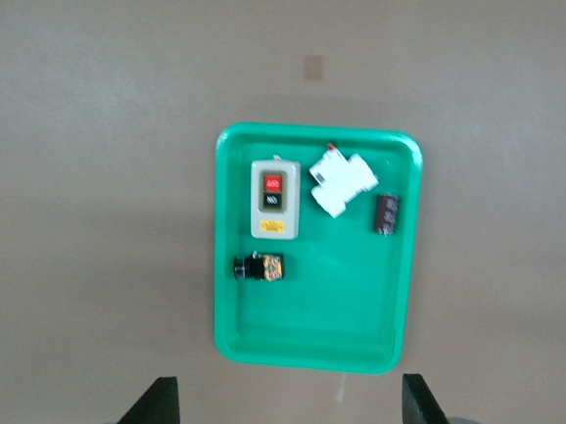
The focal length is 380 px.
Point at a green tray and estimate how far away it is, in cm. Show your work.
Pixel: (336, 312)
Opposite edges: (305, 366), (321, 126)
Apparent size = sqrt((321 - 305)^2 + (366 - 126)^2) = 241 px
True size: about 33.3 cm
Distance = focal length * true size / apparent size = 380 * 33.3 / 241 = 52.5 cm
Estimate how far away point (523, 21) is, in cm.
45.9
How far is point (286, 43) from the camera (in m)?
0.481
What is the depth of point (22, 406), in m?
0.615
